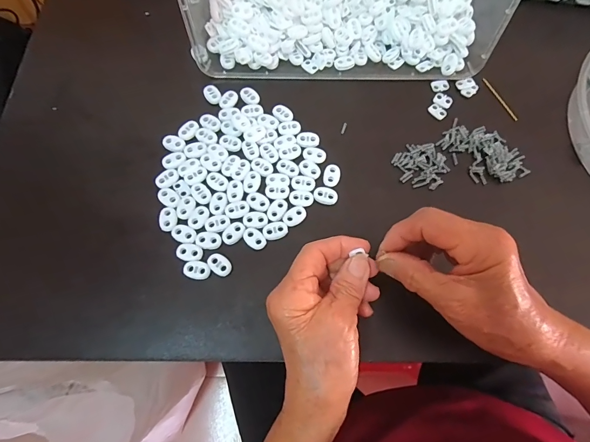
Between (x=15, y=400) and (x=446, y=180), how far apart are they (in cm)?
56.3

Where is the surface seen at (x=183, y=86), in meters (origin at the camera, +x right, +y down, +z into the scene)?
(-0.118, -0.143, 0.361)

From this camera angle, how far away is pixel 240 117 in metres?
0.336

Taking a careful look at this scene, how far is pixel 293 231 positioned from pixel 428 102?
0.663 ft

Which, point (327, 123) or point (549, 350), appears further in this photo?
point (327, 123)

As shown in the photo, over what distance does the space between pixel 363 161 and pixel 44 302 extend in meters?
0.304

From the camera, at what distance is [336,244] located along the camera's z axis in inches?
9.47

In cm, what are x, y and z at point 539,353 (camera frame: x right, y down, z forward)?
(14.8, 8.0, 19.9)

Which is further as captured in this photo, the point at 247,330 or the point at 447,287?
the point at 247,330

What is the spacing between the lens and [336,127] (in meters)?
0.342

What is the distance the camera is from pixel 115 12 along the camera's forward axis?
394 millimetres

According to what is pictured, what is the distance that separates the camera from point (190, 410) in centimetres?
90.1

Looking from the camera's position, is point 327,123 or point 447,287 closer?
point 447,287

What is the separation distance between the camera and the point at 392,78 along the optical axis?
36.0 cm

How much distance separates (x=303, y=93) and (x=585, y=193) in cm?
29.5

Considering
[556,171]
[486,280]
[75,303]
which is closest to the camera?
[486,280]

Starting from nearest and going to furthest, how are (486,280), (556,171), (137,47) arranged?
(486,280), (556,171), (137,47)

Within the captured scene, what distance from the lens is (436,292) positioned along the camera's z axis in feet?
0.703

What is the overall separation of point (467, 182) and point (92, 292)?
35.3 centimetres

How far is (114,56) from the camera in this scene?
1.231 ft

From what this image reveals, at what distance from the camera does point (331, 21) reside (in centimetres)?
35.6

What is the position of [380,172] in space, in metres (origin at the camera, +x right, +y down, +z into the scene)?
(0.084, -0.048, 0.327)

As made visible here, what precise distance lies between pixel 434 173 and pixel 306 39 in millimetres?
196
